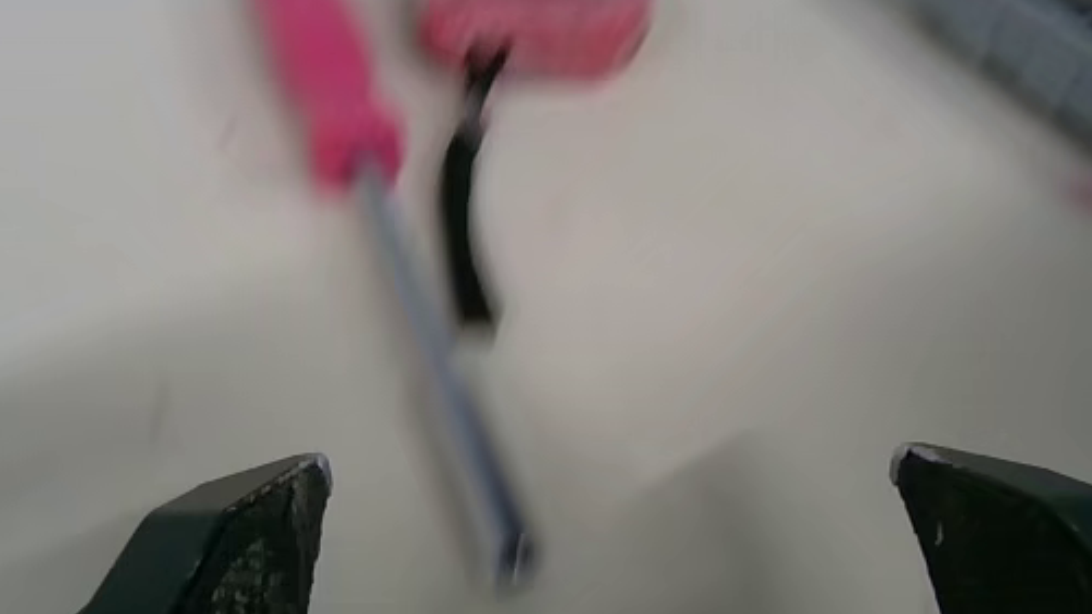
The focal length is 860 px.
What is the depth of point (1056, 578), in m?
0.072
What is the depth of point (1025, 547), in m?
0.077
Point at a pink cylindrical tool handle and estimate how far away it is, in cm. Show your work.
Pixel: (312, 33)
Edges: (275, 59), (358, 28)
Apparent size = √((358 - 275)² + (59 - 28)²) = 89 px
Actual size ≈ 1.9 cm
Distance = focal length · actual size / apparent size = 860 · 1.9 / 89 = 18.4 cm
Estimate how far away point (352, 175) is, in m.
0.162
